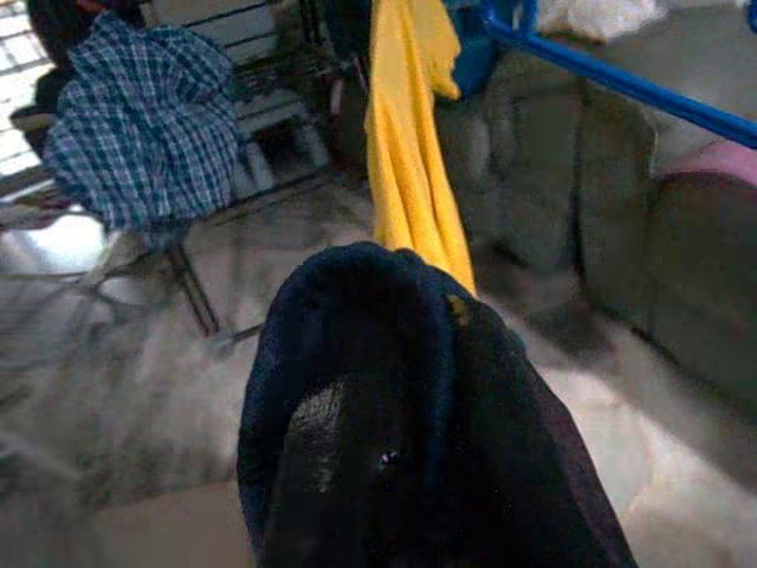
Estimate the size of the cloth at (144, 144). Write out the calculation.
Actual span ≈ 26.1 cm
Edge pixels: (125, 229), (171, 28)
Apparent span = √((171 - 125)² + (229 - 28)²) = 206 px
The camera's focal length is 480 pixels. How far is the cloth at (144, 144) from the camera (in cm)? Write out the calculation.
Depth = focal length · actual span / apparent span = 480 · 26.1 / 206 = 60.8 cm
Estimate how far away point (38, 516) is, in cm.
89.1
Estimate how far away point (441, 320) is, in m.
0.068
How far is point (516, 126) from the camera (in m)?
0.895
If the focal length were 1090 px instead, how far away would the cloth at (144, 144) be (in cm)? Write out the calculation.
Depth = focal length · actual span / apparent span = 1090 · 26.1 / 206 = 138.1 cm
